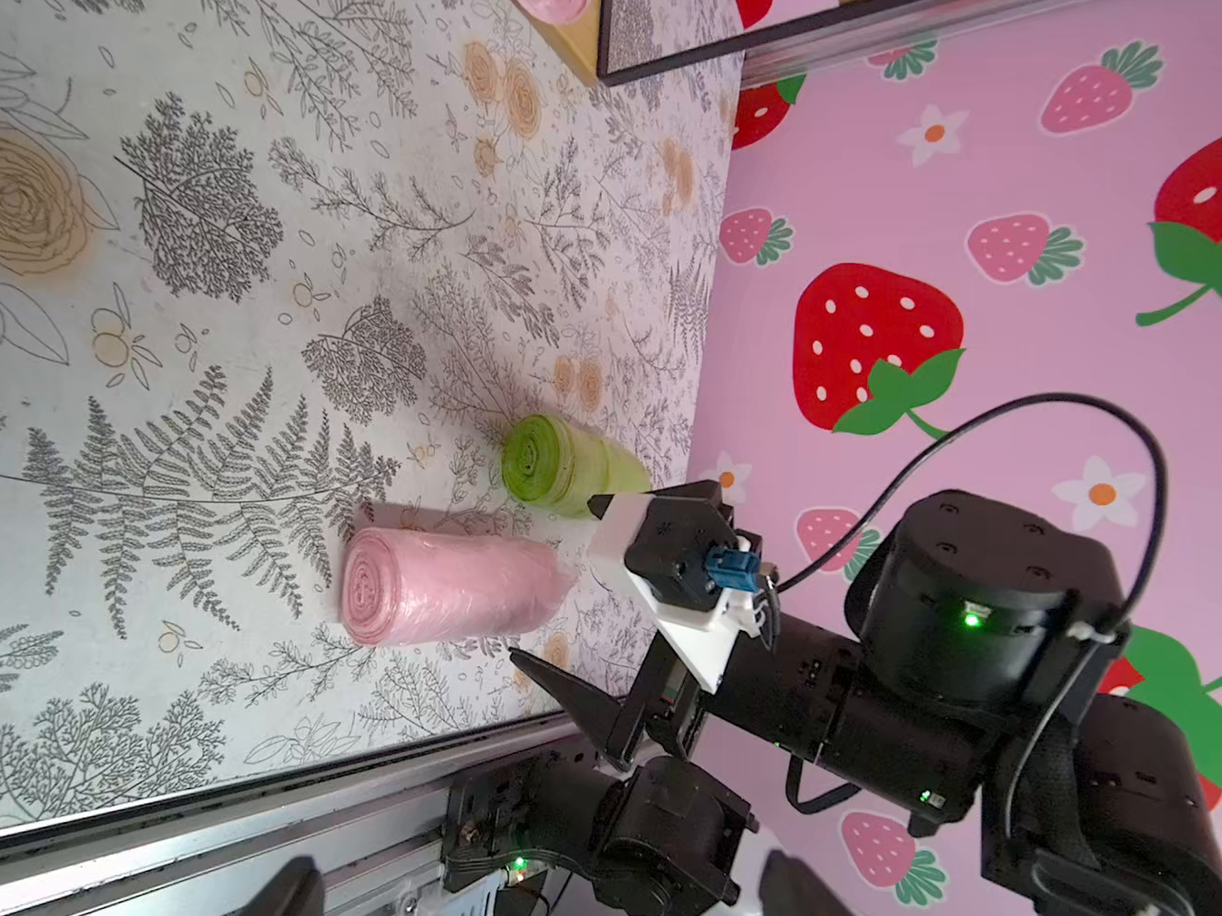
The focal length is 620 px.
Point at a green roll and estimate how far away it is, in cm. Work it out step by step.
Position in the image: (566, 463)
Edges: (558, 513), (592, 432)
Size in pixels = sqrt((592 - 558)**2 + (513 - 432)**2) = 88 px
Real size ~ 5.4 cm
Distance = focal length * real size / size in pixels = 620 * 5.4 / 88 = 38.0 cm
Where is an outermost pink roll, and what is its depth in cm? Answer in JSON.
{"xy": [425, 585], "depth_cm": 29.2}
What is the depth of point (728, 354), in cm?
71.2
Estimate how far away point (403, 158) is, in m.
0.31
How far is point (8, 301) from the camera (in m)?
0.19
